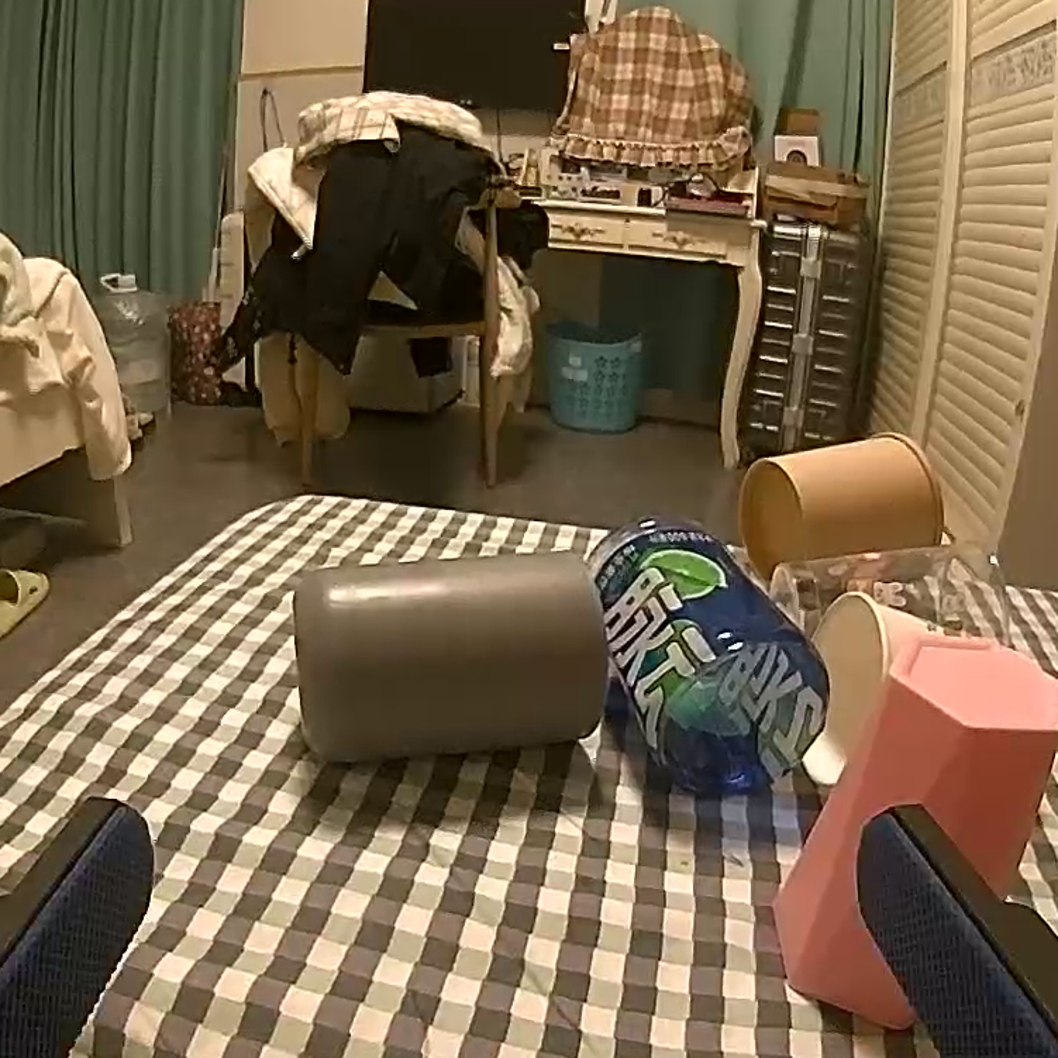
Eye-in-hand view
If the blue bottle at <726, 689> is nudged a bit to the left in the camera view, does the horizontal gap between it and the pink hexagonal cup at <960, 740> shrink?
Answer:
no
Measuring sideways from the brown paper cup at <874, 492>, which edge of the frame, left or right, could a ruler reach only in the longest distance?
Answer:
left
Which thirds line would the brown paper cup at <874, 492> have to cross the centre of the frame to reach: right or left?
Answer:
left
If a depth map placed the brown paper cup at <874, 492> at the distance where the blue bottle at <726, 689> really is, would the mapped distance for the brown paper cup at <874, 492> be too low or too high?
Answer:
too low
Trimming the image upward from its lower edge, which of the brown paper cup at <874, 492> or the pink hexagonal cup at <960, 740> is the first to be trimmed off?
Answer:
the pink hexagonal cup
If you removed whichever of the blue bottle at <726, 689> or the pink hexagonal cup at <960, 740> is further right in the image, which would remain?
Answer:
the blue bottle
